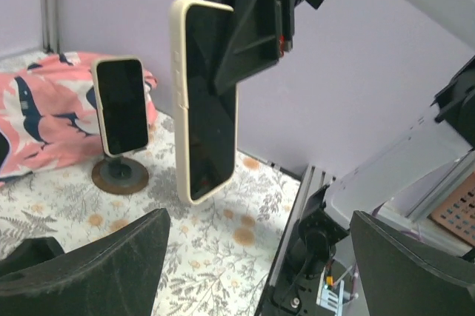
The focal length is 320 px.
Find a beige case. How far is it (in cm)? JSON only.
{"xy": [182, 135], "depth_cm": 23.2}
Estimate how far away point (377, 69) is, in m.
0.659
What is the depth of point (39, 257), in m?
0.218
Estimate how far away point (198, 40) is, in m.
0.219
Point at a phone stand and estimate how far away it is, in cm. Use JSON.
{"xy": [119, 174], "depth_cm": 55.6}
